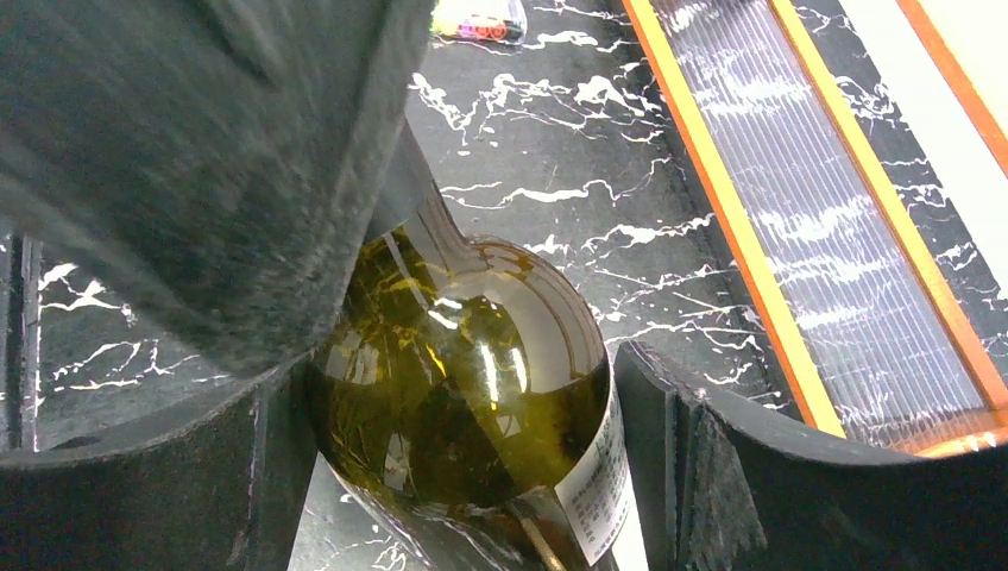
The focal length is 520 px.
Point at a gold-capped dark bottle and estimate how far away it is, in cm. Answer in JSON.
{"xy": [464, 407], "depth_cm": 10.3}
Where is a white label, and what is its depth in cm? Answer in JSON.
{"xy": [593, 490], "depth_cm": 11.9}
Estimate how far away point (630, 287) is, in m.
0.344
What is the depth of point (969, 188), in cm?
49.1
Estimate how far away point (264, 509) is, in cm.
10.1
